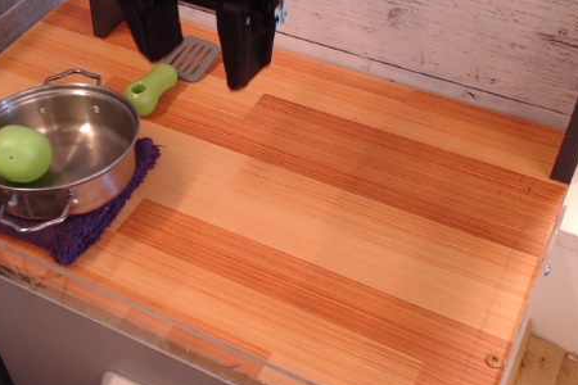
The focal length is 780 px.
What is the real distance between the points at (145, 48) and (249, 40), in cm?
7.2
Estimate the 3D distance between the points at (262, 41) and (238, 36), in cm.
3.1
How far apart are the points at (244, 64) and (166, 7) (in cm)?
6.4
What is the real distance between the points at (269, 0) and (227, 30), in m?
0.024
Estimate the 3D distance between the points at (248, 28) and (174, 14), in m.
0.073
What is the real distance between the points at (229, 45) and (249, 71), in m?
0.017
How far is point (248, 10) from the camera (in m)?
0.344
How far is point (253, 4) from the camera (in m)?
0.345
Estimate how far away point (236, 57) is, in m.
0.361
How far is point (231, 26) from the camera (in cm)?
34.9
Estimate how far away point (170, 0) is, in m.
0.400
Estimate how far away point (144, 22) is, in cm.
38.9
